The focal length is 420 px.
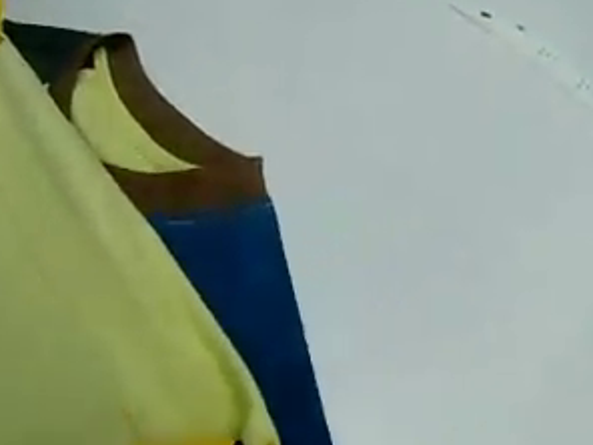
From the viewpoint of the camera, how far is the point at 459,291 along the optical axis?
17.3 centimetres

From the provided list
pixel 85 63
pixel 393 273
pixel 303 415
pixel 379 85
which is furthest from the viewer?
pixel 379 85

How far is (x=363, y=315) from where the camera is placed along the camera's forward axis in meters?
0.154

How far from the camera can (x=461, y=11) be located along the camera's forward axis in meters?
0.446

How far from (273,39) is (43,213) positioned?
7.59 inches

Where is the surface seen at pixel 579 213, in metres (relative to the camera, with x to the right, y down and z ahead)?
(0.195, -0.010, 0.243)

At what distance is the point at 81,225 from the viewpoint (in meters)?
0.146

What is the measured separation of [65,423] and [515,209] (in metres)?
0.241

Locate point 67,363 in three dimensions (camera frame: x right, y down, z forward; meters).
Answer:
(-0.075, 0.047, 0.119)

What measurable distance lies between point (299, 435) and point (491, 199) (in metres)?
0.167

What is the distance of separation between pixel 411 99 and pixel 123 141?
0.590ft

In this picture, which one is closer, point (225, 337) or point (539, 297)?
point (225, 337)

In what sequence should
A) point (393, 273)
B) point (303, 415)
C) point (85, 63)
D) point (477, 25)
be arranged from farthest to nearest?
point (477, 25)
point (85, 63)
point (393, 273)
point (303, 415)

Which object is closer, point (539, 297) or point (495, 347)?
point (495, 347)

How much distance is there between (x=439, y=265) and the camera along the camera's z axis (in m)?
0.179

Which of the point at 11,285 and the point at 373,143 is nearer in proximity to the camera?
the point at 11,285

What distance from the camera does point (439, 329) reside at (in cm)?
15.9

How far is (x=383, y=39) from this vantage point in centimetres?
31.4

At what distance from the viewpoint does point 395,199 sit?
197 mm

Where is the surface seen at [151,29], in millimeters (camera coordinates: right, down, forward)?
(-92, -131, 250)

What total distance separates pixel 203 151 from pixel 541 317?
0.179 metres

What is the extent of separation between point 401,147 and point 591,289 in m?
0.141

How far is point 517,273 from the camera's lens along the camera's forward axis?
19.0cm
